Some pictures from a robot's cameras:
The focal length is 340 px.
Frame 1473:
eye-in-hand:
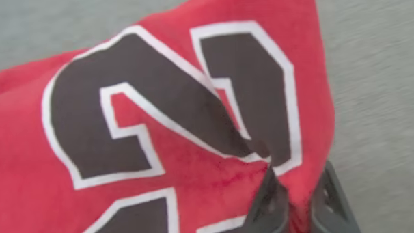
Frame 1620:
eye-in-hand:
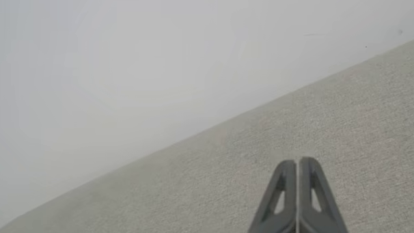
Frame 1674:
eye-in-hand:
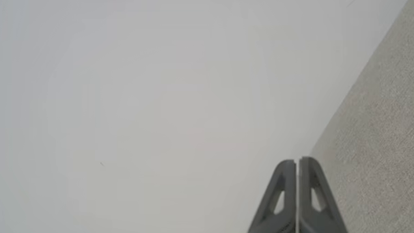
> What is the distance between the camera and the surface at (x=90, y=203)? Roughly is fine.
77 centimeters
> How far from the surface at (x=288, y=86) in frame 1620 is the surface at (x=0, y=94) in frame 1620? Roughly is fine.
51 centimeters
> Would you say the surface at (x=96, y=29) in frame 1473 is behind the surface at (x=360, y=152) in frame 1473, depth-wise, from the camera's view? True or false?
true
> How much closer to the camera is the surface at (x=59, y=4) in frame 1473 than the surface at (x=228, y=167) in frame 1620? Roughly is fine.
15 centimeters
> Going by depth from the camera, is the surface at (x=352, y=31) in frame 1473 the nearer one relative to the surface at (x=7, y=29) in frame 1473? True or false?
true
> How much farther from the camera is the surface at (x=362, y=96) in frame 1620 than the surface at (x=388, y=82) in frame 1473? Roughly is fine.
16 centimeters
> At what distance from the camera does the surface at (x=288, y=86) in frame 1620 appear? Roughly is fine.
62 centimeters
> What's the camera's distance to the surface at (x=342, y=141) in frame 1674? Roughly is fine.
35 centimeters
